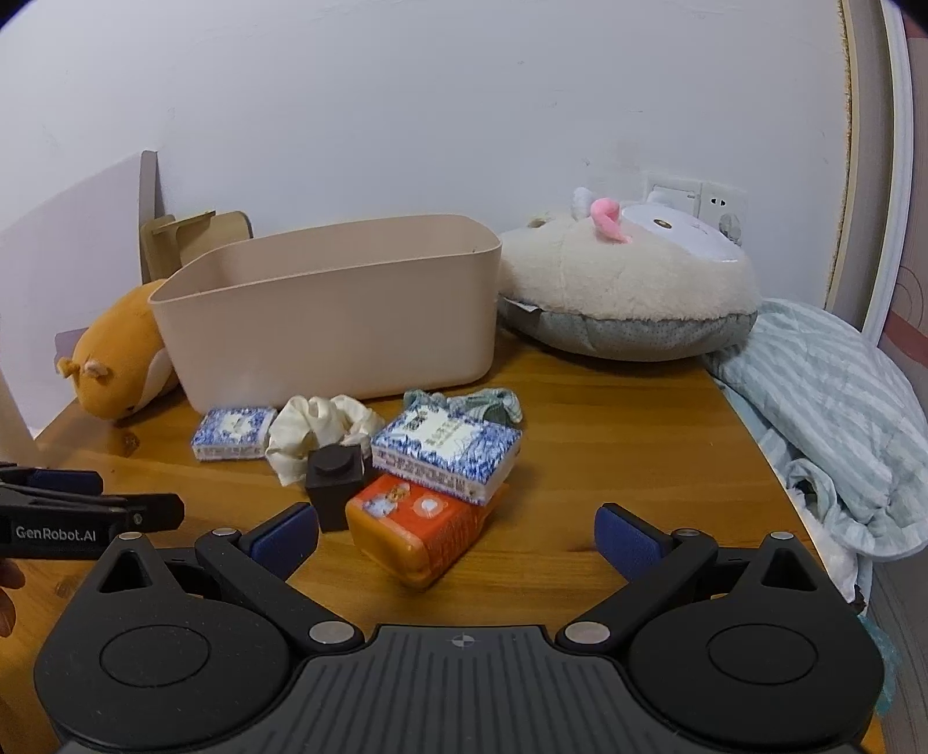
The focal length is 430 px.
Q: Which half of the photo, left or right, would you crop off to get rid of the cream plush?
A: right
Q: To push the black block near 337,479 toward the cream plush, which side of the black block near 337,479 does my hand go on, left or right, from the camera's view?
A: left
Q: If the camera faces along -z, as in OpenGL, which would have the larger z coordinate, the blue-white tissue pack near 232,432 or the orange pack near 421,522?
A: the orange pack
Q: Which side border of the image, right or left, has more space between it and the cream cloth near 316,427?
A: right
